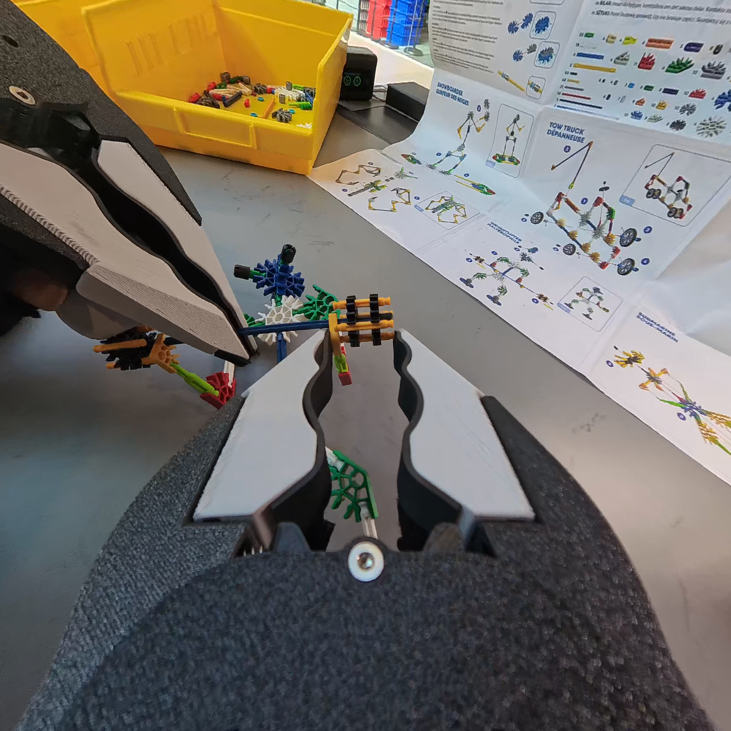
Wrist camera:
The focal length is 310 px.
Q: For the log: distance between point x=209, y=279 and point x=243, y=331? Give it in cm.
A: about 2.7 centimeters
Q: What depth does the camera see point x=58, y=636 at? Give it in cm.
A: about 12.8 centimeters
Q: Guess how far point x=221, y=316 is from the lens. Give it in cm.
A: about 13.3 centimeters
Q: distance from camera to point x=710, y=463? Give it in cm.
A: about 22.5 centimeters
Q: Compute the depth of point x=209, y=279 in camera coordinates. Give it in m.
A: about 0.138 meters
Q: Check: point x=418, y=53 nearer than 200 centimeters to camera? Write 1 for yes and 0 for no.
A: 0
